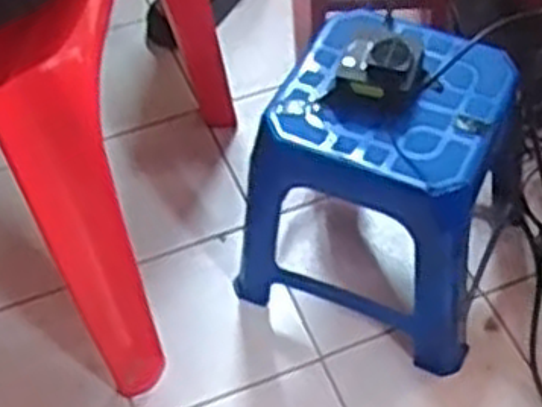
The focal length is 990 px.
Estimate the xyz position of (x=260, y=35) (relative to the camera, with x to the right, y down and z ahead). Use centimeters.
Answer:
(-1.5, -23.7, 141.3)

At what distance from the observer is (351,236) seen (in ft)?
4.06

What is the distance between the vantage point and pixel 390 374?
42.34 inches

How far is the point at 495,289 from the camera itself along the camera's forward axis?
3.722 feet

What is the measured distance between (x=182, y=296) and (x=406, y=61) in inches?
15.13

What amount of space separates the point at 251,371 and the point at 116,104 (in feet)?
1.53

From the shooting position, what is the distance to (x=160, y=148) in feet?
4.38

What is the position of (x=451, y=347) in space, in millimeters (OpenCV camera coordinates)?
(194, 155, 1061)

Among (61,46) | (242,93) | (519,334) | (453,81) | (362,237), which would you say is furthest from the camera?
(242,93)

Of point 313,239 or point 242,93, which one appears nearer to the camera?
point 313,239

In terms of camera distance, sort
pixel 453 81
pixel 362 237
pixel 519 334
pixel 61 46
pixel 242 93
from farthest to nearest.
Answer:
pixel 242 93 > pixel 362 237 > pixel 519 334 > pixel 453 81 > pixel 61 46

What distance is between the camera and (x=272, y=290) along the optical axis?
112.0 cm

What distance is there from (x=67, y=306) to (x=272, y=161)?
13.36 inches

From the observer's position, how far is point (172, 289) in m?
1.14

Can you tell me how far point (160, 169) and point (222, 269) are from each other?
0.23 m

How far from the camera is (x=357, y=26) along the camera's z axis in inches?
40.07

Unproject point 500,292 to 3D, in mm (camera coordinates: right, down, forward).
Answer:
(265, 103, 1133)

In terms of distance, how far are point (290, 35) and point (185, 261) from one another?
426mm

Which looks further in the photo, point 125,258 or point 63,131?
point 125,258

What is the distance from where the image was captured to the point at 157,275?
1155 millimetres

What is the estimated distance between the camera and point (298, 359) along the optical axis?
110.0 cm

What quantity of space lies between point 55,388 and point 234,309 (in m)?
0.21

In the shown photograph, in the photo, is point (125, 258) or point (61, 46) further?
point (125, 258)
